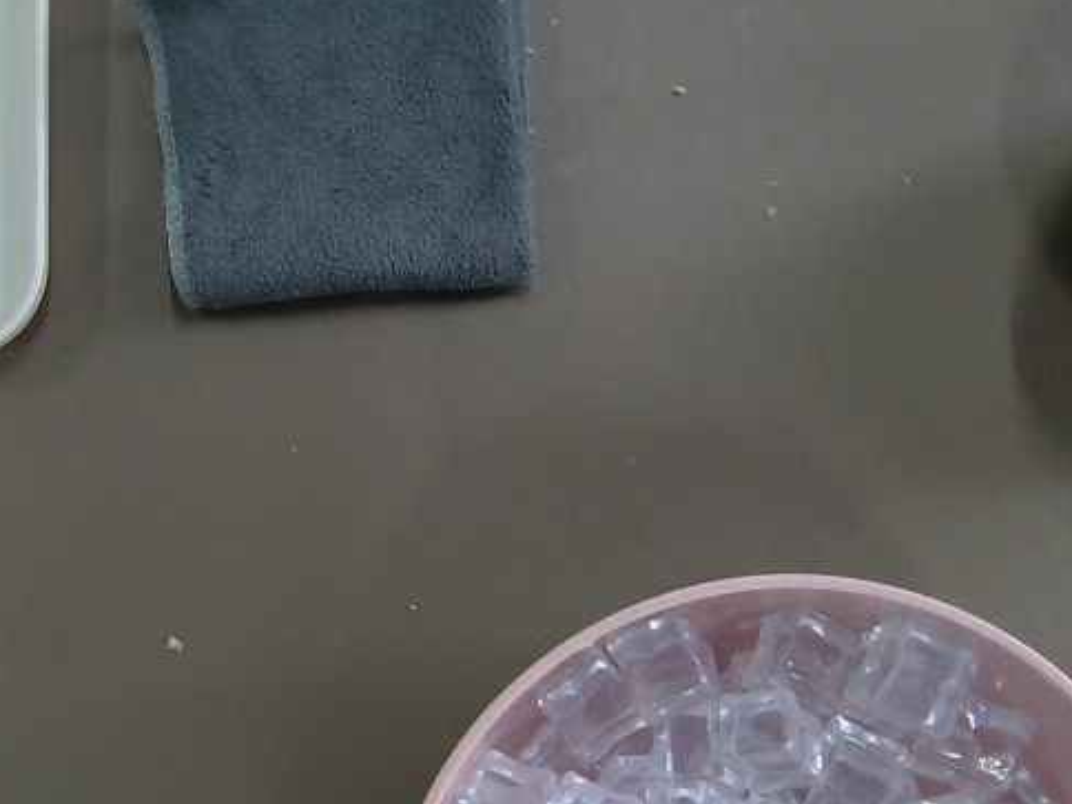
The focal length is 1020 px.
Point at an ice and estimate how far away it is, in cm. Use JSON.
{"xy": [909, 676], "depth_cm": 27.1}
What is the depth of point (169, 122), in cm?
35.1
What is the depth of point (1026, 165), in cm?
34.4
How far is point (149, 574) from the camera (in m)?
0.36
